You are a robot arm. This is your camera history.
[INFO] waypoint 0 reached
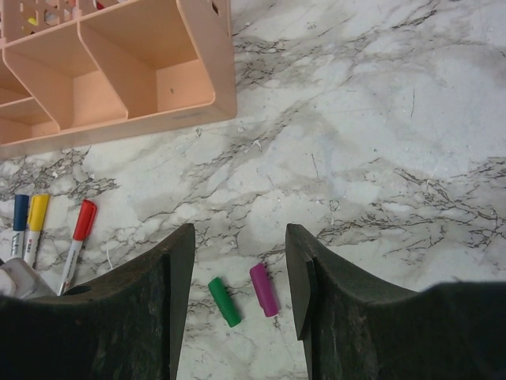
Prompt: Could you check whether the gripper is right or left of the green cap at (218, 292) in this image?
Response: Right

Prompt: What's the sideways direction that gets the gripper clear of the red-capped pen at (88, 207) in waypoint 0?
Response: Right

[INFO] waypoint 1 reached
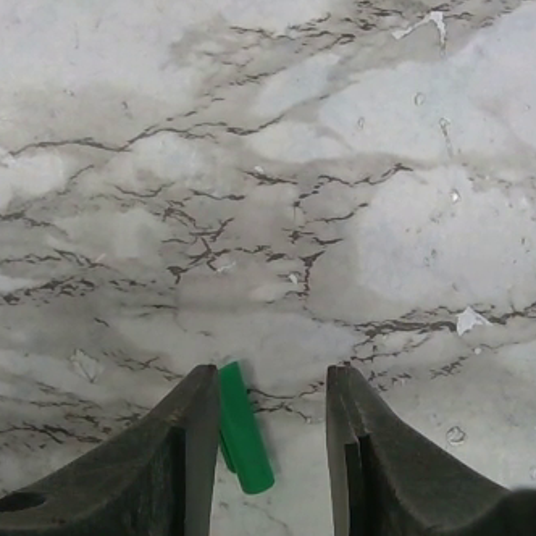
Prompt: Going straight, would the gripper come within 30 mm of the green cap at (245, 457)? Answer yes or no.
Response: No

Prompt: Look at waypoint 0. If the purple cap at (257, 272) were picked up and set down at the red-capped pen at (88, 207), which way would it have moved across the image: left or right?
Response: Left

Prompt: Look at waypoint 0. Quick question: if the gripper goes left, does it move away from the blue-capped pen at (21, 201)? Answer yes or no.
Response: No

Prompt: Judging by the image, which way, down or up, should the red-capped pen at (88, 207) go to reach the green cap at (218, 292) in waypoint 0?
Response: Down

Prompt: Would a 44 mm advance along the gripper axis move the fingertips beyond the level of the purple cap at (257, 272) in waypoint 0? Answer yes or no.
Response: Yes

